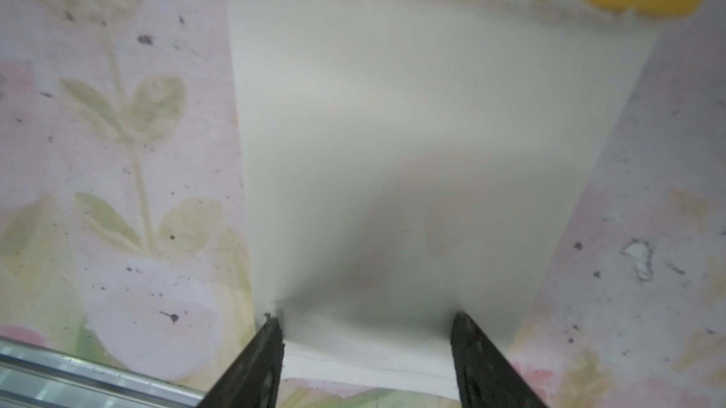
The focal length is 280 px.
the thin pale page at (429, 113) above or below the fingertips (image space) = Above.
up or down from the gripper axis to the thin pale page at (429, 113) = Up.
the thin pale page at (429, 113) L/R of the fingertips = Right.
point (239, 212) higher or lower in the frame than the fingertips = Higher.
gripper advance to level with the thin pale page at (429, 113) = 1.3 cm.
